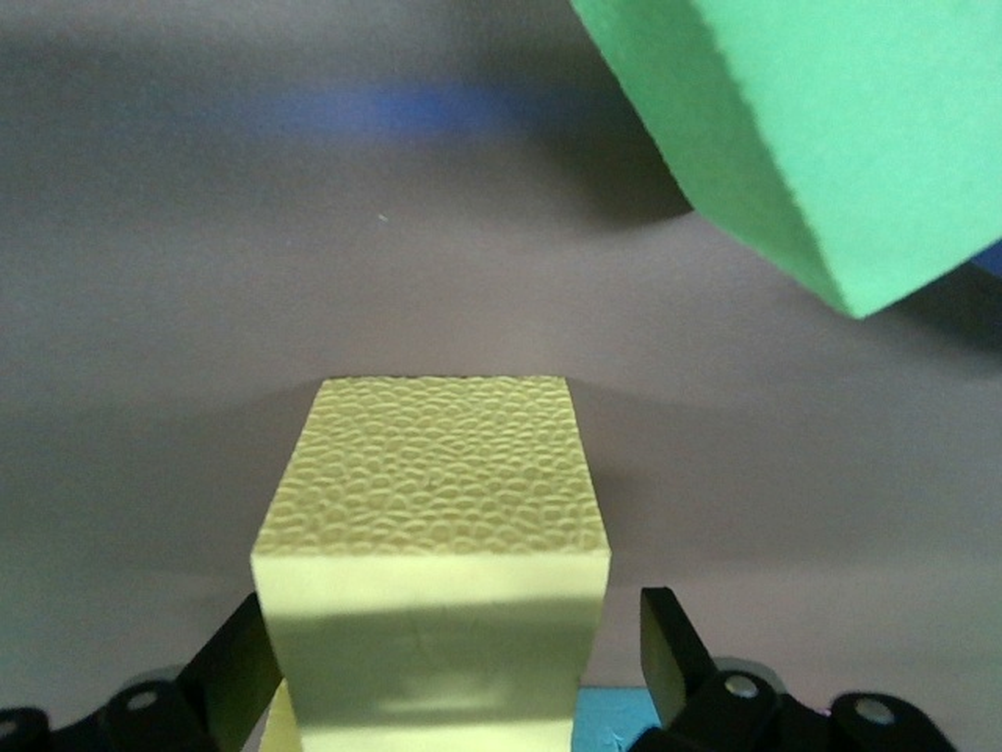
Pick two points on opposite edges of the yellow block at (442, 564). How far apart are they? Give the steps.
Physical span ~ 5.7 cm
Edges: (251, 564), (608, 564)
Apparent span = 608 - 251 = 357 px
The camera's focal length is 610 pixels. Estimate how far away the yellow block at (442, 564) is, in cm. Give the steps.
Distance = focal length * physical span / apparent span = 610 * 5.7 / 357 = 9.7 cm
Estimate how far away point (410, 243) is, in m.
0.131
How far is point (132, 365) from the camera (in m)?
0.145
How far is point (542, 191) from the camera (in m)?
0.127
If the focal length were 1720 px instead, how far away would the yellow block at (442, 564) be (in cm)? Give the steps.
Distance = focal length * physical span / apparent span = 1720 * 5.7 / 357 = 27.5 cm
